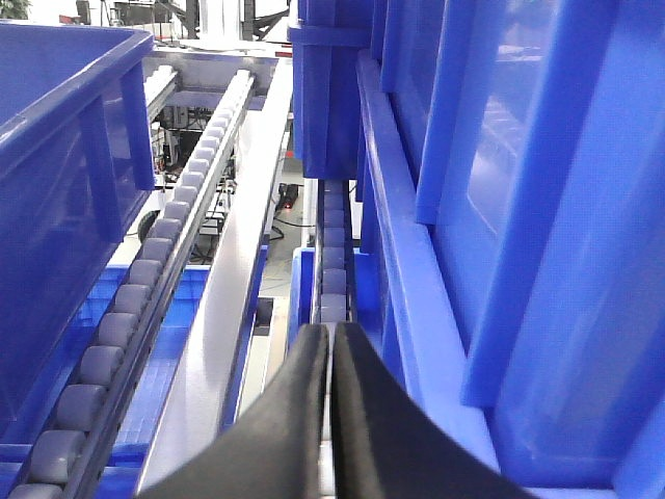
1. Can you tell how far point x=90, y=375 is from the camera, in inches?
Roughly 14.6 inches.
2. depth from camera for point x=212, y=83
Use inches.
Roughly 40.4 inches.
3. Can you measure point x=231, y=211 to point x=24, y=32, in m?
Roughly 0.267 metres.
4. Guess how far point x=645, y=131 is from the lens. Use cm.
Roughly 11.1 centimetres.
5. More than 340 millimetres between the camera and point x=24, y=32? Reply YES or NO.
YES.
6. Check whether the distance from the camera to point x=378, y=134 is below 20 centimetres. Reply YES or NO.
NO.
